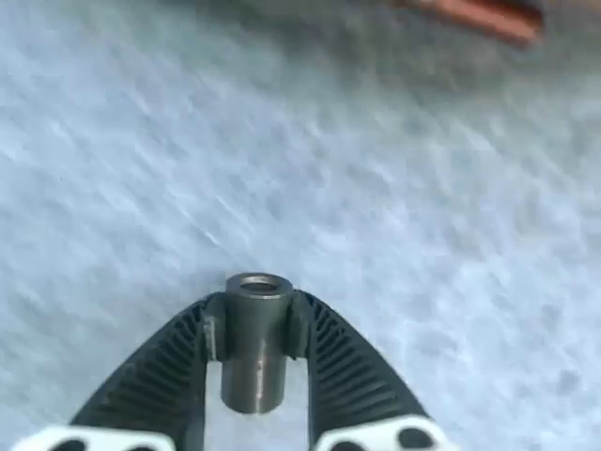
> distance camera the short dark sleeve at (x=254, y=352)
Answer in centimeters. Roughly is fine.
11 centimeters
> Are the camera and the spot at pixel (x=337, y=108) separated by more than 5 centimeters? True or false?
True
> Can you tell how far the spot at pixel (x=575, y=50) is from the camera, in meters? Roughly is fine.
0.11 meters
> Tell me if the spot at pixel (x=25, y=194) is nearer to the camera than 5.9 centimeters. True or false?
False
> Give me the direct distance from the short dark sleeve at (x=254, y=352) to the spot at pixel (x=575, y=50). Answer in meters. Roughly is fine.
0.11 meters
